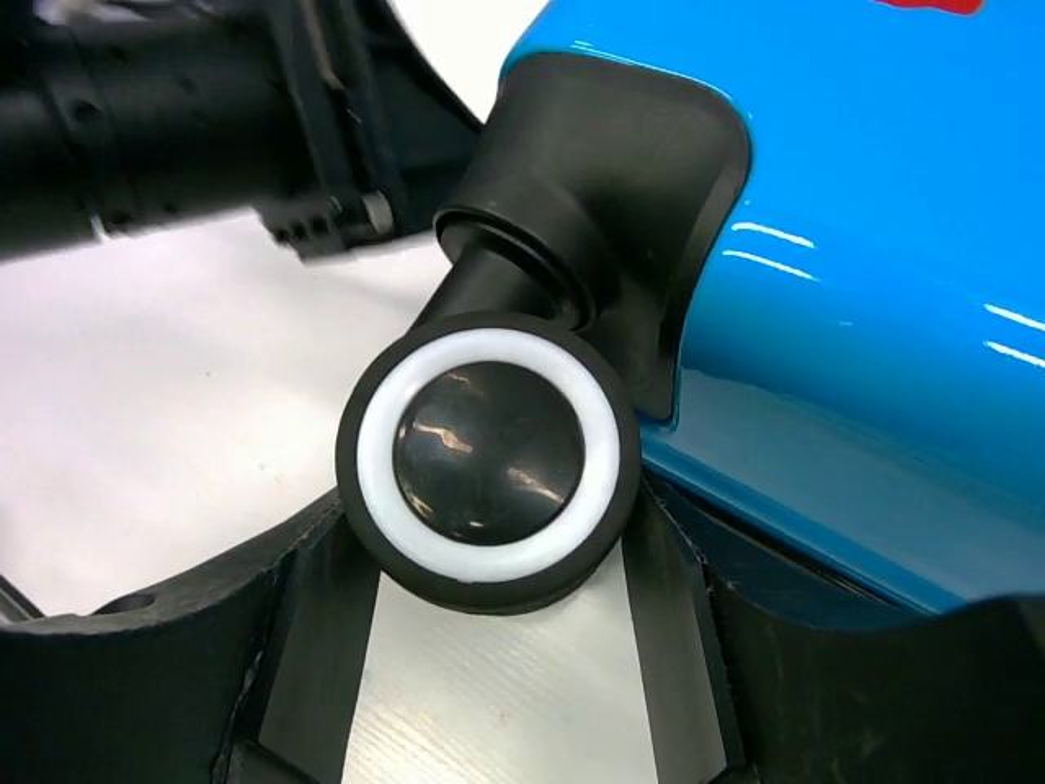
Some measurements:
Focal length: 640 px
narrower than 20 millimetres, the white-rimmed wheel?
no
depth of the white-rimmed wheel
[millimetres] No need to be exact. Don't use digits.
one hundred seven millimetres
